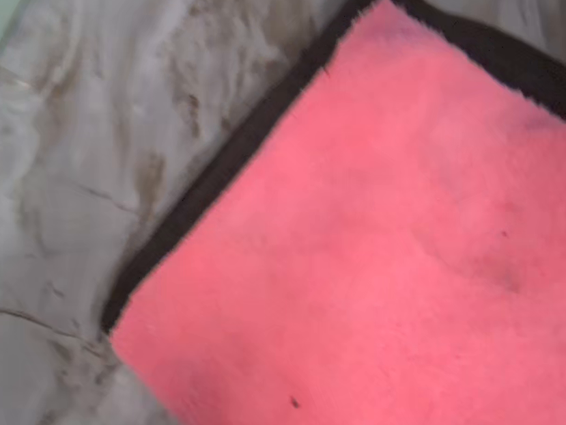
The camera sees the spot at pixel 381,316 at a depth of 6.2 inches.
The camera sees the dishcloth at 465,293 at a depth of 6.0 inches.
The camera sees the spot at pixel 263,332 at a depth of 6.5 inches.
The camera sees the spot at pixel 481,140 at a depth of 6.2 inches.
